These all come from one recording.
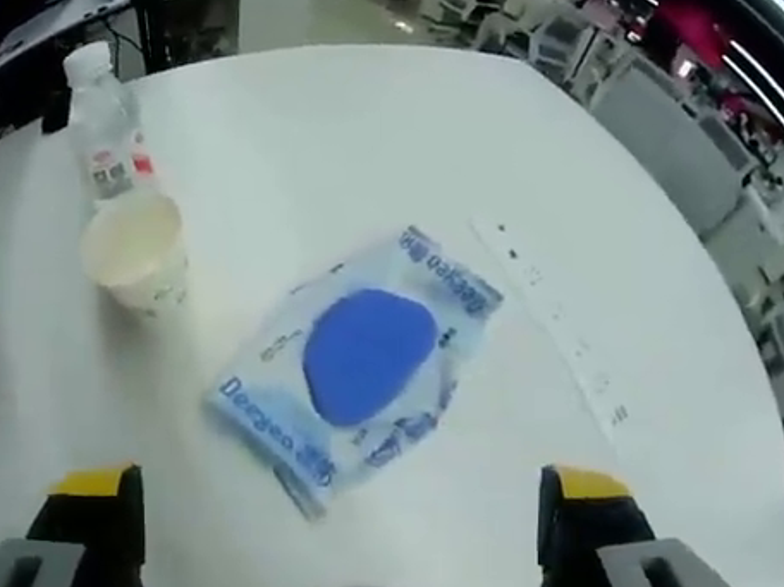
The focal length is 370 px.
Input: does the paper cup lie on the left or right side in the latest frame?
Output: Left
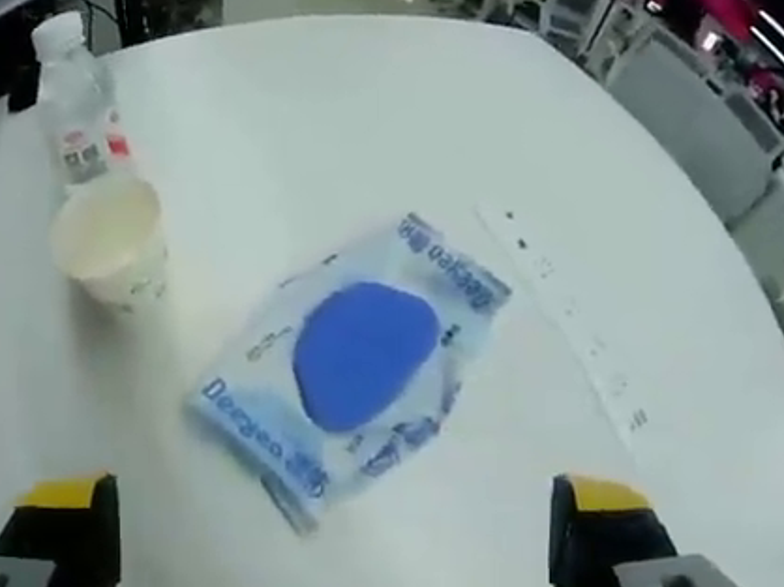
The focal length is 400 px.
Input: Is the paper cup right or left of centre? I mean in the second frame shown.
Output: Left
